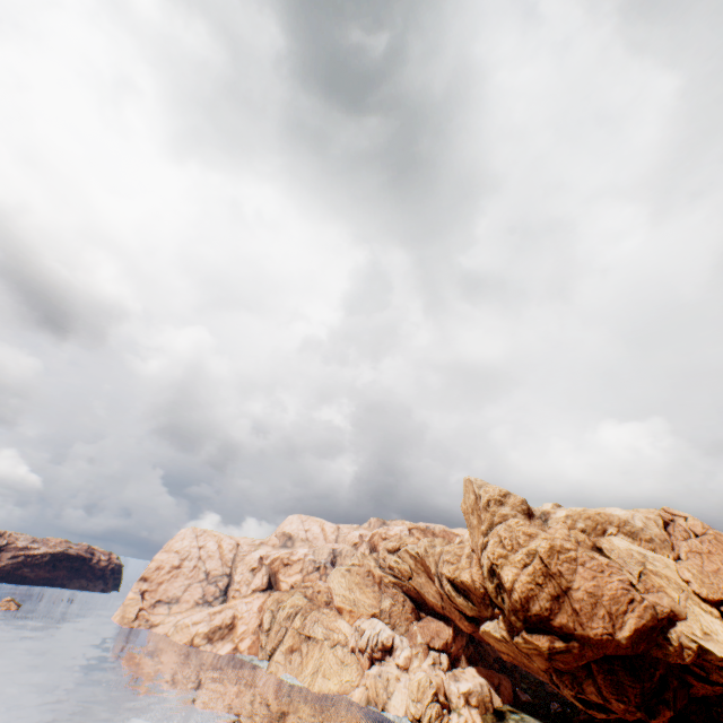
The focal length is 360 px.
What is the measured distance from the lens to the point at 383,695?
243ft

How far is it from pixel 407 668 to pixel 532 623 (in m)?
38.8

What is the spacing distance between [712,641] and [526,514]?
88.7ft

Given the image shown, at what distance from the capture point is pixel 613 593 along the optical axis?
51312 millimetres

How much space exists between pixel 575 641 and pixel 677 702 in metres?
17.5

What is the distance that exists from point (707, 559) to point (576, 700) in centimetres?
3047

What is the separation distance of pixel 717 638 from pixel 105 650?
362 feet

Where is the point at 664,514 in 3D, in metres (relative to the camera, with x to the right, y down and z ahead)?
(58.42, 29.48, 69.62)

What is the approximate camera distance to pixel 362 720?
66500mm

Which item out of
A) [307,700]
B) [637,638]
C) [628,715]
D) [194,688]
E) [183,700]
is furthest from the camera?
[307,700]

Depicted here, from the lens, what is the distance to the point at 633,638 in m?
49.3

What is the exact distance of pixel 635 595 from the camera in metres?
51.3

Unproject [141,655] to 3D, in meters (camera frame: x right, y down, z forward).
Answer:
(-47.56, 63.70, 78.25)

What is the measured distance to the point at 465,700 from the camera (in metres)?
71.4

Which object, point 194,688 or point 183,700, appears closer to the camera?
point 183,700

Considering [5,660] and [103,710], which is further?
[5,660]

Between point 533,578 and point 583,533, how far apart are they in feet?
58.8

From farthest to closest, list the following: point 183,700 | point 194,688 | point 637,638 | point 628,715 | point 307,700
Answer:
point 307,700, point 194,688, point 183,700, point 628,715, point 637,638

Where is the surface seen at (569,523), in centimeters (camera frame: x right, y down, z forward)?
(3856, 2999, 6688)

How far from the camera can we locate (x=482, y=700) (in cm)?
7162

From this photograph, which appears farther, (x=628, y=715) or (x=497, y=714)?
(x=497, y=714)

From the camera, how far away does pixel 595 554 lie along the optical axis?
58.3m

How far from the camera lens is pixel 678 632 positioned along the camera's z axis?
167 feet
